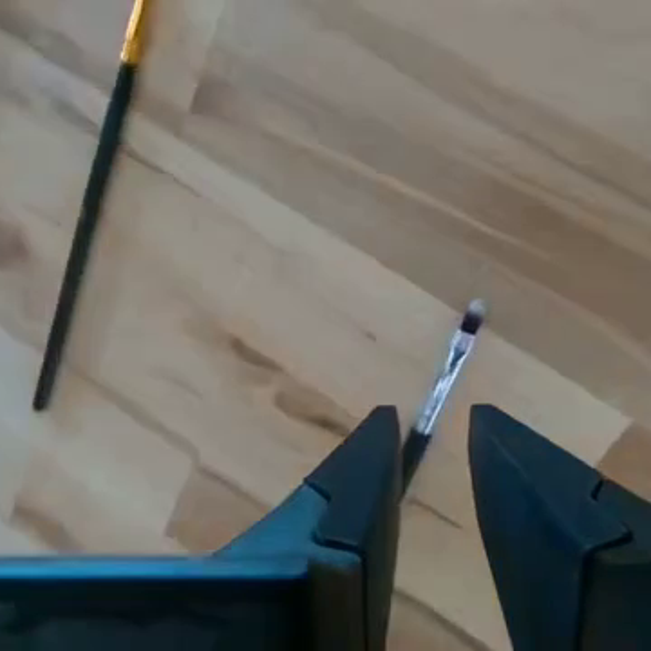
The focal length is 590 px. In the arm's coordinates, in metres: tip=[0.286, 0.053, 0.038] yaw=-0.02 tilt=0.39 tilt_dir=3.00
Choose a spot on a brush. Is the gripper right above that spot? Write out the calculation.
Brush: at (443, 384)
Going straight down, the gripper lands at: (497, 347)
Gap right in the picture ≈ -0.013 m
Gap up in the picture ≈ -0.012 m
Picture right, in the arm's axes = (cos(yaw), sin(yaw)) = (cos(-0.02), sin(-0.02)) = (1.000, -0.020)
Picture up, in the arm's axes = (-sin(yaw), cos(yaw)) = (0.020, 1.000)
Move = gap right * picture right + gap up * picture up = -0.013 * (1.000, -0.020) + (-0.012) * (0.020, 1.000) = (-0.013, -0.012) m
New position = tip + move = (0.286, 0.053) + (-0.013, -0.012) = (0.273, 0.041) m
Distance to move = sqrt((-0.013)^2 + (-0.012)^2) = 0.018 m
Lined up (within 0.02 m)? 0.018 < 0.02, so yes
